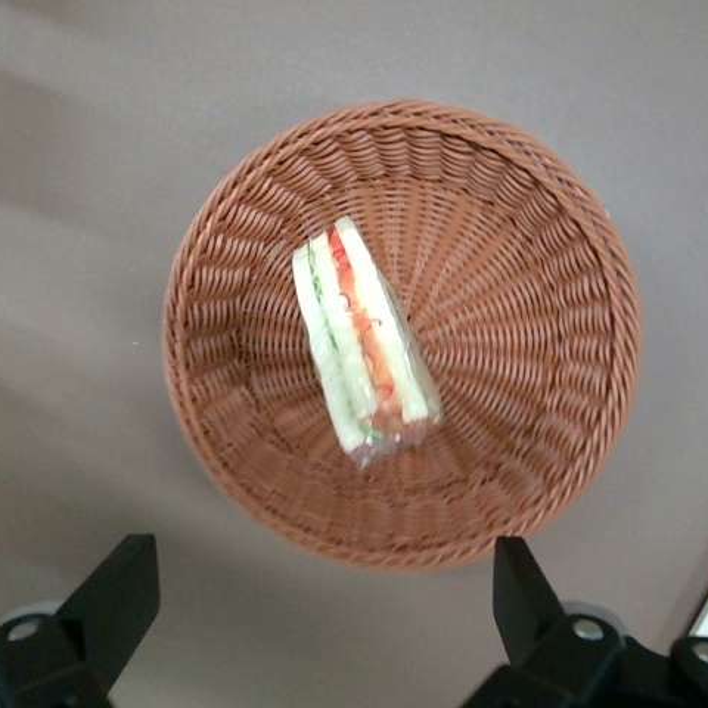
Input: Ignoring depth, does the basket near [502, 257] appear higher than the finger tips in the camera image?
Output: yes
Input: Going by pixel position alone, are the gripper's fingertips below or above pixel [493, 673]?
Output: above
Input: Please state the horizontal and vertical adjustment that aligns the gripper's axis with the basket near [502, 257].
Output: right: 9.9 centimeters and up: 8.4 centimeters
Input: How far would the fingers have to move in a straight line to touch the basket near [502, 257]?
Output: 26.3 centimeters
